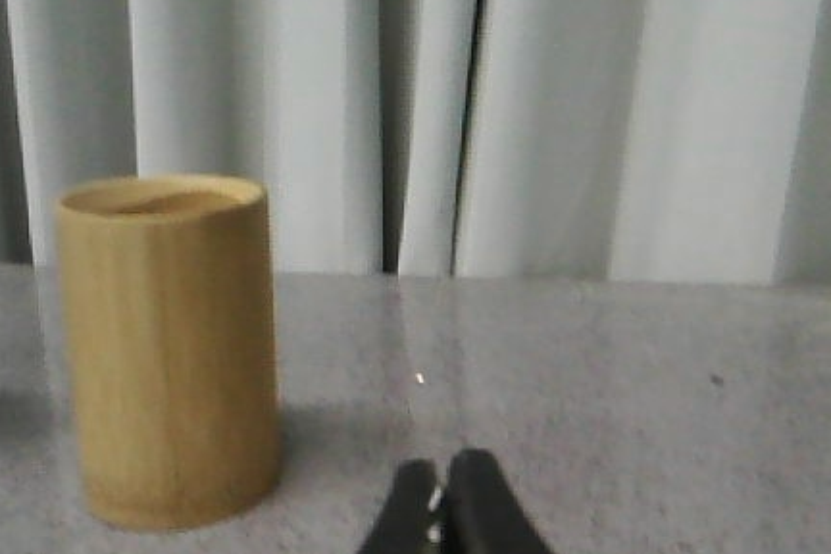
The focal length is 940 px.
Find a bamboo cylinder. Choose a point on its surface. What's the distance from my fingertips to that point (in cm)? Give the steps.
Where the fingertips would meet: at (464, 528), depth ≈ 11.7 cm
Bamboo cylinder: at (166, 256), depth ≈ 33.8 cm
Forward = object depth - fingertip depth = 33.8 - 11.7 = 22.1 cm
Right of the fingertips ≈ -10.0 cm
Down from the fingertips ≈ -3.6 cm
Straight-line distance = √(forward² + right² + down²) = √(22.1² + (-10.0)² + (-3.6)²) = 24.5 cm
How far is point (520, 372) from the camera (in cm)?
52.4
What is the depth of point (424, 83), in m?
0.669
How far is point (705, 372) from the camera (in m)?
0.525
